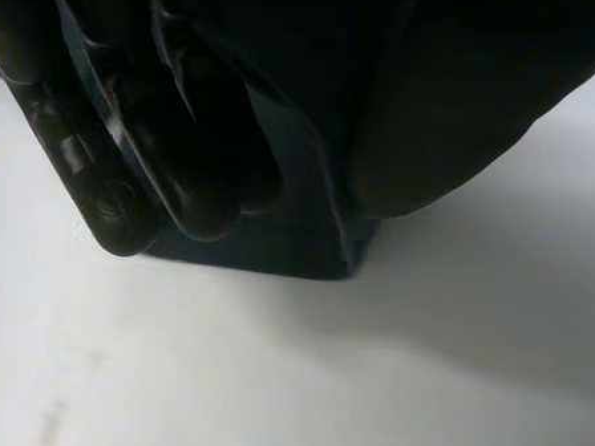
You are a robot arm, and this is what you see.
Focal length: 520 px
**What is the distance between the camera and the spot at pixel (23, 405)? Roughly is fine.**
38 centimeters

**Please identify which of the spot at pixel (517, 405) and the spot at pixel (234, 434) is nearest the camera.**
The spot at pixel (517, 405)

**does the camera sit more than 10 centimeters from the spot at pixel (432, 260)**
Yes

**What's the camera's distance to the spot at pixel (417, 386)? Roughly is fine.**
27 centimeters

